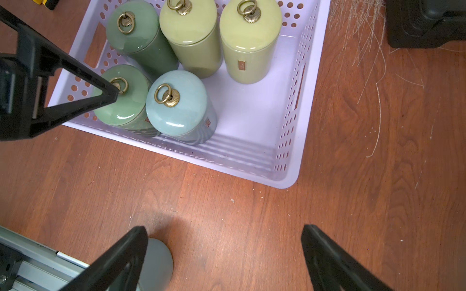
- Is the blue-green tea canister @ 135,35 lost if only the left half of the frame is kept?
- No
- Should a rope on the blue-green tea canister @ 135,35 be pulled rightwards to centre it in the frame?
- Yes
